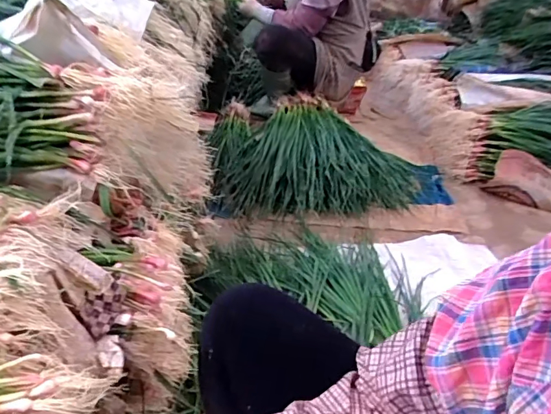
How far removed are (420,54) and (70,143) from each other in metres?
1.89

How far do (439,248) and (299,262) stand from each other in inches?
18.10

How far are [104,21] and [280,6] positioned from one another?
111.1 cm

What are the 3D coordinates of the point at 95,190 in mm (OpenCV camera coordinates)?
(-260, -24, 669)

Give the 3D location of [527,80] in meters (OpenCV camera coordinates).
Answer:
(1.060, -0.529, 1.943)

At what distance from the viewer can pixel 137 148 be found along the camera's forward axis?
67.3 cm

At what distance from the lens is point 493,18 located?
247.7 centimetres

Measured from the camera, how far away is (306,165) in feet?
4.62

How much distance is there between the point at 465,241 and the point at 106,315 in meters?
1.08

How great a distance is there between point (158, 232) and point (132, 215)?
0.161ft

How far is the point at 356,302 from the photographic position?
103.5 cm

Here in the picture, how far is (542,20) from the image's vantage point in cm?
217.4

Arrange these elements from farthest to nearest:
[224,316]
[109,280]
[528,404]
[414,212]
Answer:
[414,212]
[109,280]
[224,316]
[528,404]

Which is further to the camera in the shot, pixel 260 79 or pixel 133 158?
pixel 260 79

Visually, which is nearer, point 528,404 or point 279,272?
point 528,404

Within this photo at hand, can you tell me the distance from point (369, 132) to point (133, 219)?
1.33 meters

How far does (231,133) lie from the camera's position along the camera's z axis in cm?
165.7

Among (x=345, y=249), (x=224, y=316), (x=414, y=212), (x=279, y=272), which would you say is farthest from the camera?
(x=414, y=212)

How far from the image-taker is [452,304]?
346 millimetres

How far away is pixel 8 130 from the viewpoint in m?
0.60

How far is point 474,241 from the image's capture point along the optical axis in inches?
53.13

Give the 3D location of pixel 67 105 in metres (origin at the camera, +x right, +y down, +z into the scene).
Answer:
(-0.285, -0.139, 0.636)

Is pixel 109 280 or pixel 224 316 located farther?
pixel 109 280
